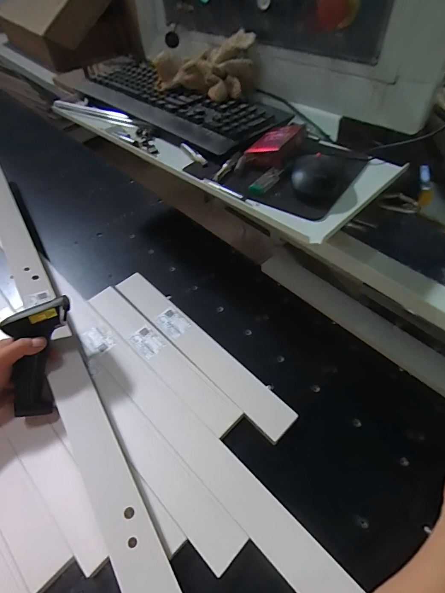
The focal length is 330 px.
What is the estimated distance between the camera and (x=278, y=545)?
1.247ft

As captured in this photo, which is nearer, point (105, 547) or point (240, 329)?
point (105, 547)

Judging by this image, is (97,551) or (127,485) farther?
(127,485)

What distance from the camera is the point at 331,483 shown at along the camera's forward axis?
0.43 meters

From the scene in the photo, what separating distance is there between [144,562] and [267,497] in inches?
6.11

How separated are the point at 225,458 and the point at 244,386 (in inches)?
4.14

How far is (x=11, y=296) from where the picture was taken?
67.2cm

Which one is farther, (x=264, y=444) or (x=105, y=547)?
(x=264, y=444)

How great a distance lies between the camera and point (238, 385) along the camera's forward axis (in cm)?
50.3

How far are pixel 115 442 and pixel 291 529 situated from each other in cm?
24.6

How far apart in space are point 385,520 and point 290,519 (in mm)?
118

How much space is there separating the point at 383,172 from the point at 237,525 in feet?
1.64

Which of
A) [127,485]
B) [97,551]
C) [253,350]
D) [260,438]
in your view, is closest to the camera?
[97,551]

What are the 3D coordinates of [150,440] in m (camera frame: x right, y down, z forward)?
(-0.099, 0.198, 0.460)

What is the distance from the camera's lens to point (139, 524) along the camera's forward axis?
0.39 meters

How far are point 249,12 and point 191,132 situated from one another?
0.650ft

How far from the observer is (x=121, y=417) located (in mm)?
479

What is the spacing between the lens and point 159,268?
2.257 ft

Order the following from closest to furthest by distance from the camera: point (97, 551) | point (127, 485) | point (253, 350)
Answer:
point (97, 551)
point (127, 485)
point (253, 350)

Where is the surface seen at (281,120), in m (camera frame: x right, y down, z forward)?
(0.091, -0.271, 0.516)

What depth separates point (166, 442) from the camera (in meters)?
0.46

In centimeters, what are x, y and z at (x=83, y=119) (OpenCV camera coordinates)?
(-29.0, -37.1, 70.0)

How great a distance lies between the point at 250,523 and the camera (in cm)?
39.1
